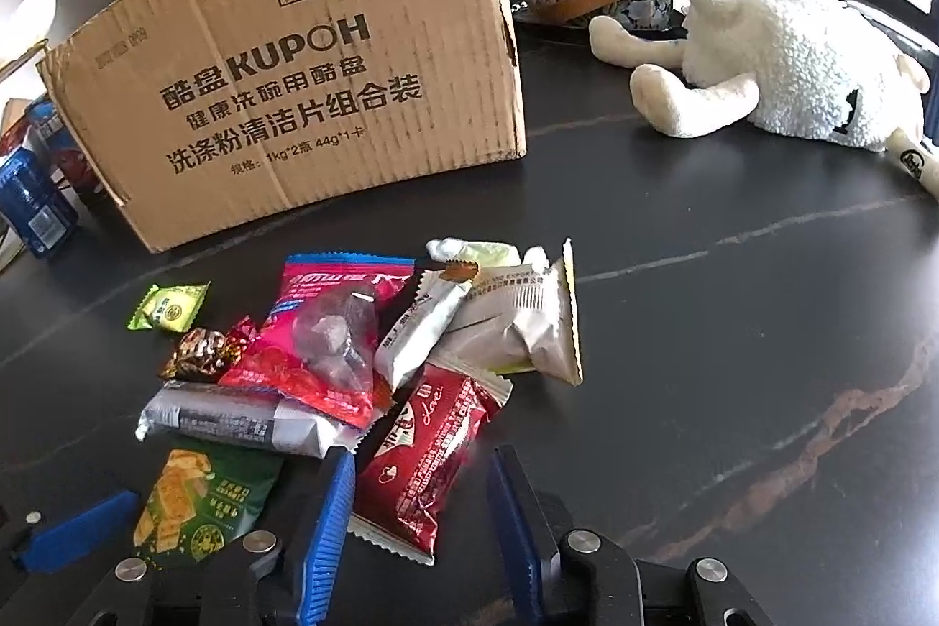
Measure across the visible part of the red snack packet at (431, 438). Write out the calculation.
Actual size: about 6.1 cm
Endpoints: (383, 547), (465, 364)
Apparent size = sqrt((465 - 383)^2 + (547 - 364)^2) = 201 px
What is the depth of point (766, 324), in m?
0.134
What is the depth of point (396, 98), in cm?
18.1
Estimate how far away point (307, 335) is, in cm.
14.2
